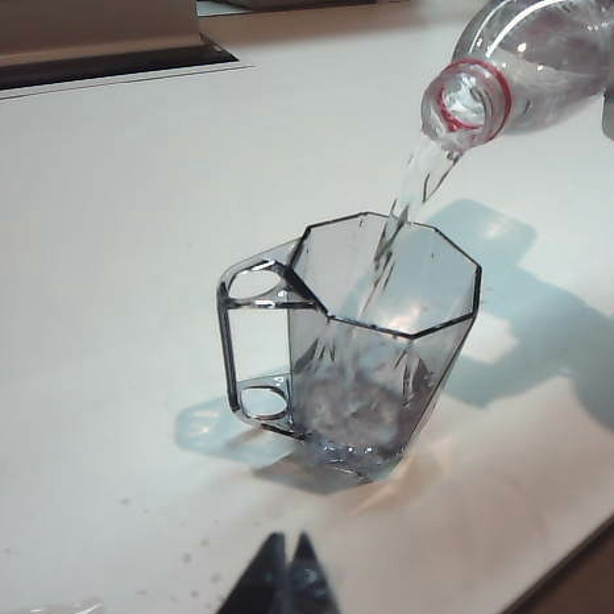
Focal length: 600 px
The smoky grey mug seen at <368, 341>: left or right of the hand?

Right

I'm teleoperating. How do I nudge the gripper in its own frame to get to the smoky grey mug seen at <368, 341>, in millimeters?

16 mm to the right, then 35 mm down, then 124 mm forward

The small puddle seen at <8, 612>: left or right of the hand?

Left

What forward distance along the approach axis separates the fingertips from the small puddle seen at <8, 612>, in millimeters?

77 mm

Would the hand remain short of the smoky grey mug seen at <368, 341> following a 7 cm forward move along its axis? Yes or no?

Yes

